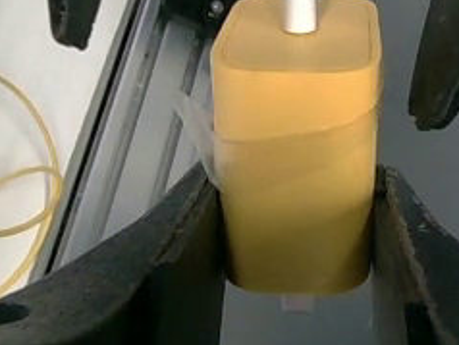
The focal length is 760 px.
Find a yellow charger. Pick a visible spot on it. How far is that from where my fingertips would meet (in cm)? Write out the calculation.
Where the fingertips would meet: pixel (304, 179), depth ~ 14.9 cm
Yellow charger: pixel (296, 99), depth ~ 12.0 cm
Forward = object depth - fingertip depth = 12.0 - 14.9 = -2.9 cm
Right of the fingertips ~ 0.0 cm
Down from the fingertips ~ -1.6 cm
Distance = sqrt(forward**2 + right**2 + down**2) = sqrt((-2.9)**2 + 0.0**2 + (-1.6)**2) = 3.3 cm
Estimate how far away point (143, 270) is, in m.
0.087
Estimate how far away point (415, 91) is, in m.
0.132
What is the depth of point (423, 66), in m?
0.131
